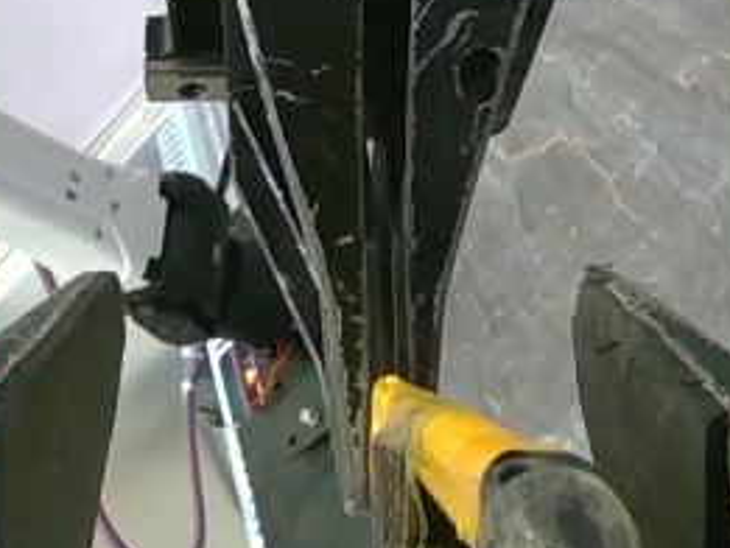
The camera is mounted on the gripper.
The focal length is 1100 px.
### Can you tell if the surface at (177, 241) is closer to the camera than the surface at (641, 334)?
no

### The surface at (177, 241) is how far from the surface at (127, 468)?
255 millimeters

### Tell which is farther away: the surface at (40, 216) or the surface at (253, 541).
the surface at (253, 541)

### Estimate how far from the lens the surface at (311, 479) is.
665 millimeters

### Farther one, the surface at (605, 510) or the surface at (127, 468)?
the surface at (127, 468)

